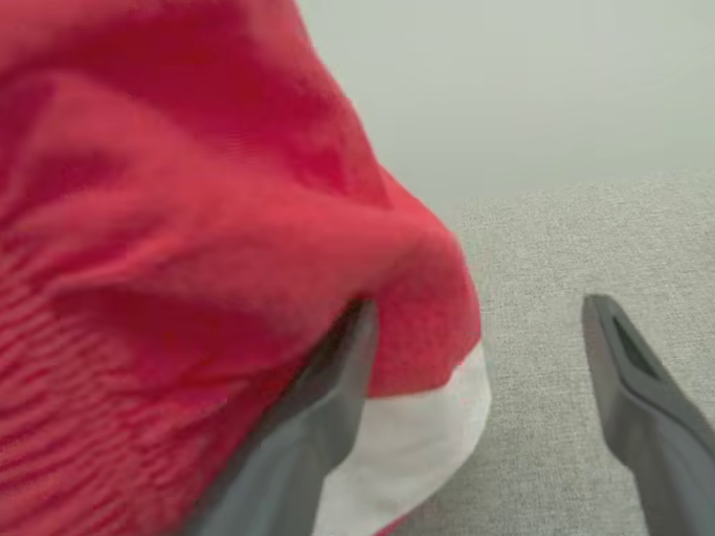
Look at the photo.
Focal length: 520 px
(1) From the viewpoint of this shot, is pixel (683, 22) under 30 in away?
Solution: yes
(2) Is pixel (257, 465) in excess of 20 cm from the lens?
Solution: no
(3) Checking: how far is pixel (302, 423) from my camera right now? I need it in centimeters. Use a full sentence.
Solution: From where the picture was taken, pixel (302, 423) is about 7.9 cm away.
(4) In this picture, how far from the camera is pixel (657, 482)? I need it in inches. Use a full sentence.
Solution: Pixel (657, 482) has a depth from the camera of 2.6 in.
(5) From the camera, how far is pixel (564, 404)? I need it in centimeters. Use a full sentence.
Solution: The depth of pixel (564, 404) is 20.6 cm.
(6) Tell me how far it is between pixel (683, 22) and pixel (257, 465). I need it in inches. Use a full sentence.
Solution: From pixel (683, 22) to pixel (257, 465) it is 27.5 in.
